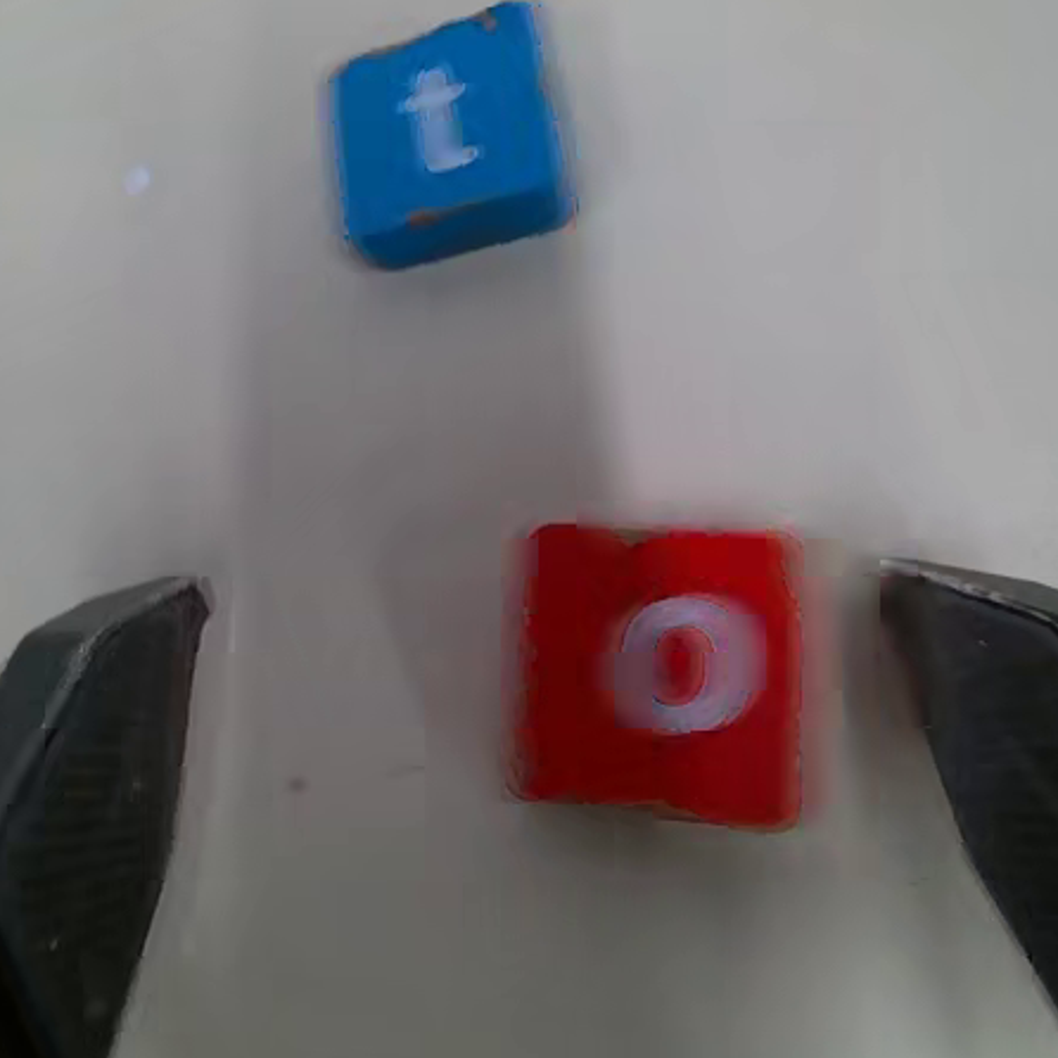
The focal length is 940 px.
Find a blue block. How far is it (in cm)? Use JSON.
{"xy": [449, 141], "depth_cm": 11.7}
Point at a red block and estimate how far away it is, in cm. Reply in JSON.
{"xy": [658, 651], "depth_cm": 9.2}
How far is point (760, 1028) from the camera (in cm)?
8.8
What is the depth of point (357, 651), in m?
0.11
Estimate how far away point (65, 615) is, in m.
0.08
